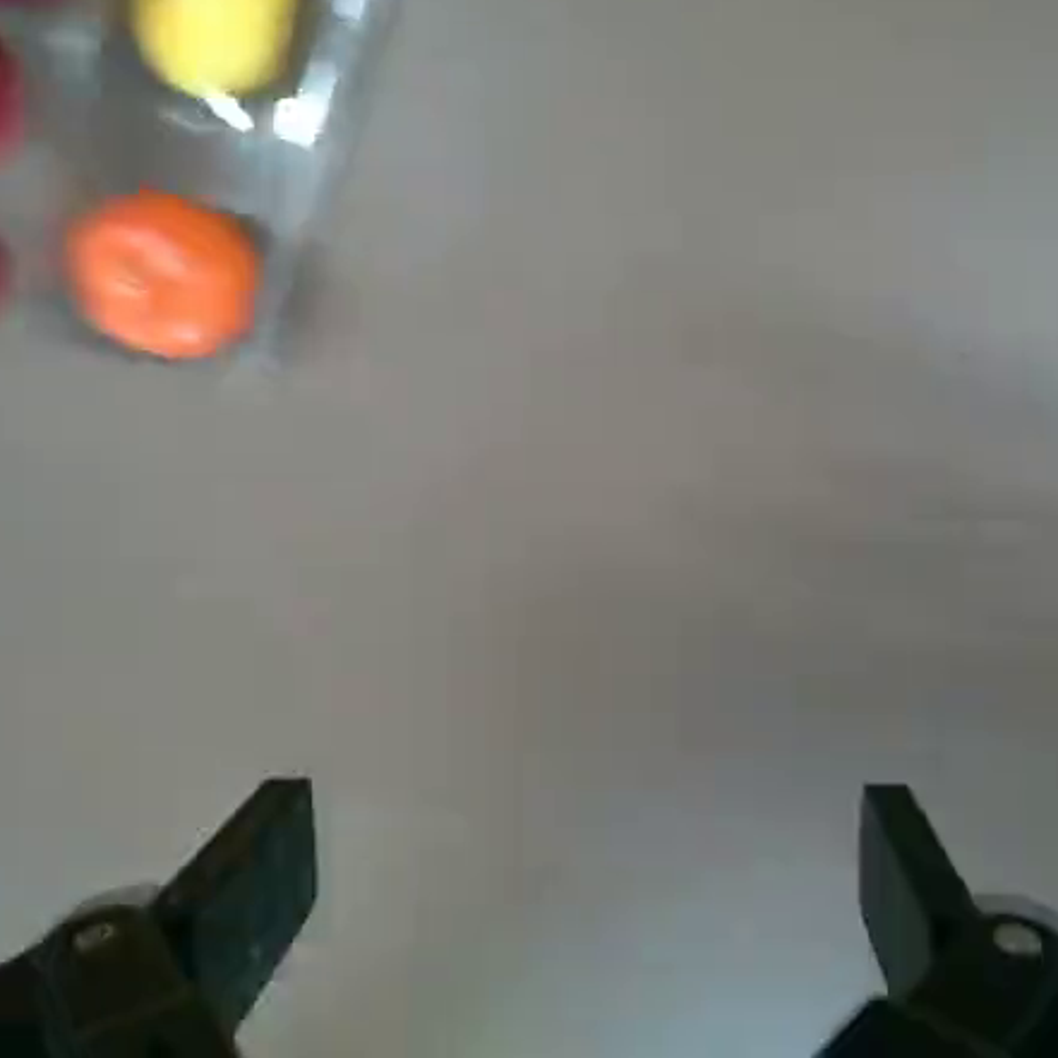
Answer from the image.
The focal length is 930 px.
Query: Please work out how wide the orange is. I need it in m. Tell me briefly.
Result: The true width of the orange is 0.088 meters.
